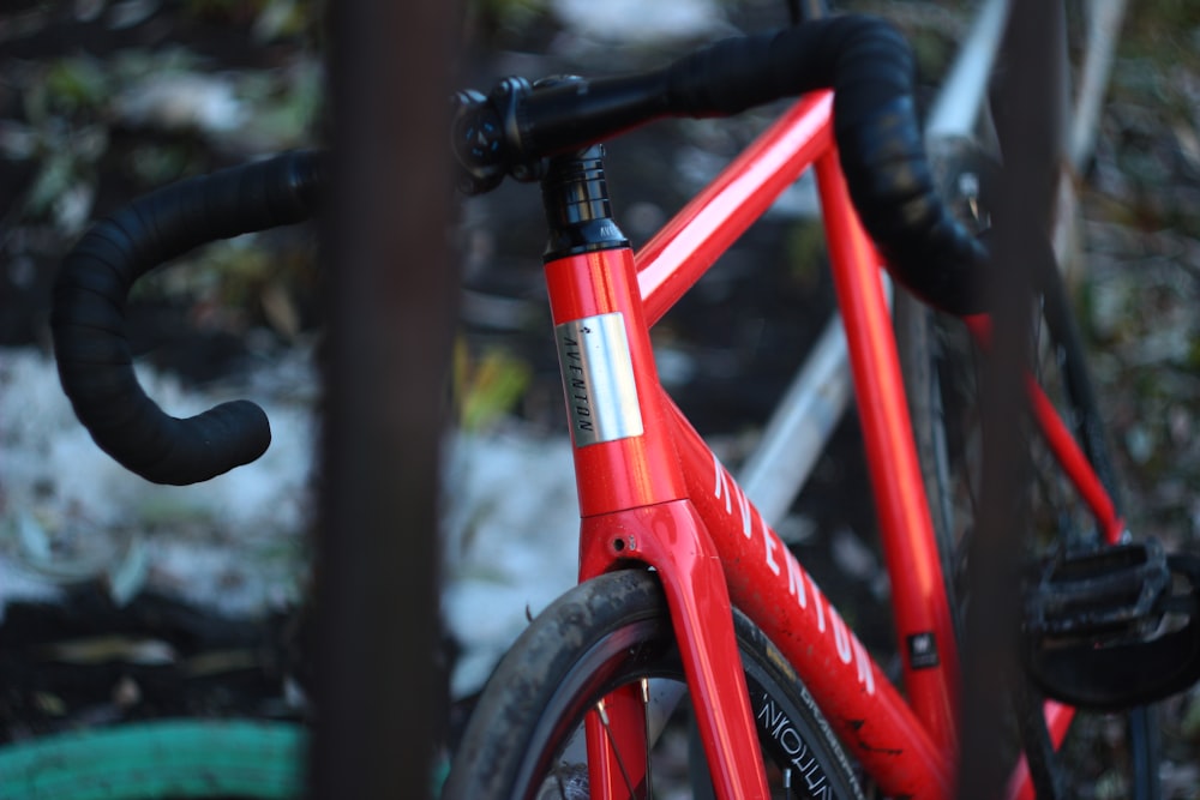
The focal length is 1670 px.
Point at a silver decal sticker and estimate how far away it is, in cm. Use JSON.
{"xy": [599, 379], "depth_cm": 84.5}
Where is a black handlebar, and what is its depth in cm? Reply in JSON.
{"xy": [484, 160], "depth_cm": 80.7}
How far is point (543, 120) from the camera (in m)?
0.800
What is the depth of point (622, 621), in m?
0.816
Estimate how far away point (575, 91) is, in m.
0.801
